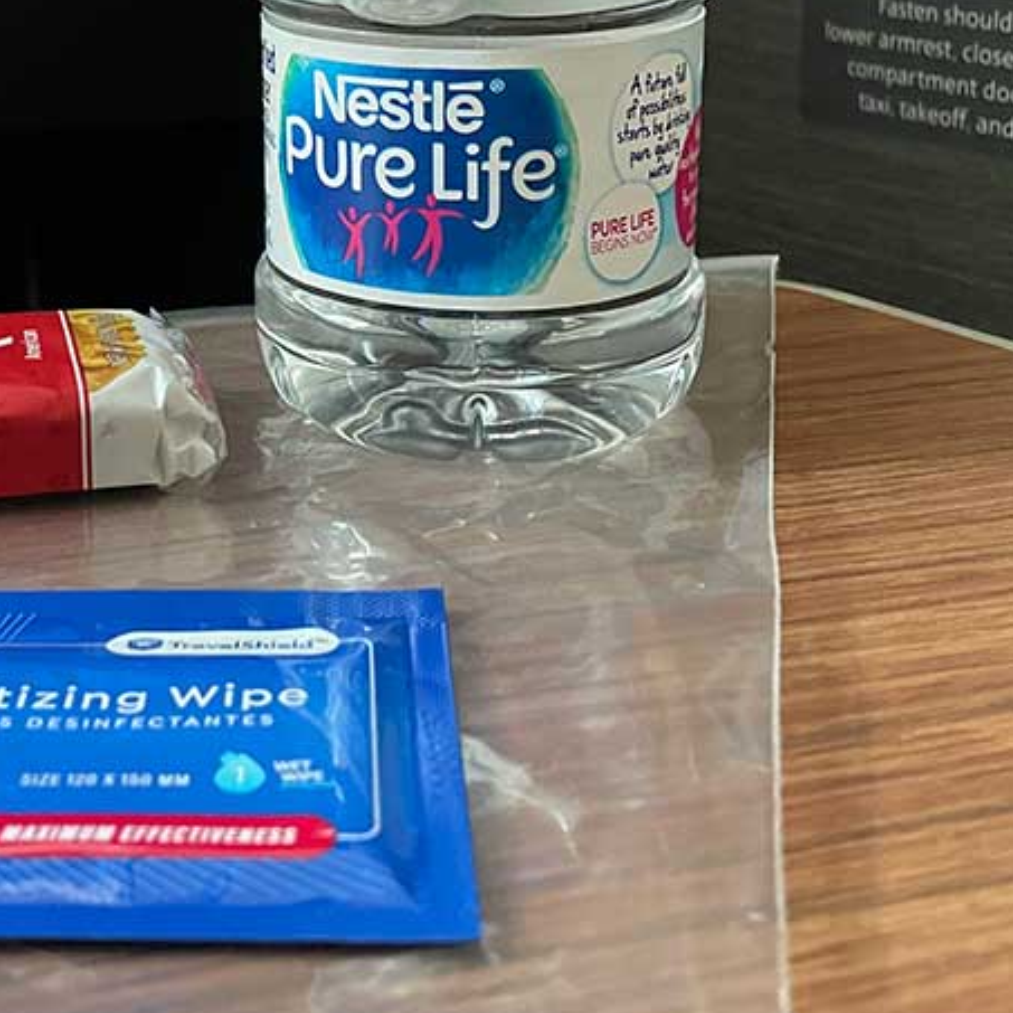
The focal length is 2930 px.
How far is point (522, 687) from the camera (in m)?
0.353
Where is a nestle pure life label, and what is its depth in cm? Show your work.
Position in the image: (484, 164)
Edges: (269, 168), (698, 164)
Size in pixels = √((698 − 269)² + (168 − 164)²) = 429 px
Real size ≈ 5.8 cm
Distance = focal length × real size / size in pixels = 2930 × 5.8 / 429 = 39.6 cm
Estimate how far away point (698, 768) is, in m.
0.337
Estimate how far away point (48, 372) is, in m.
0.407
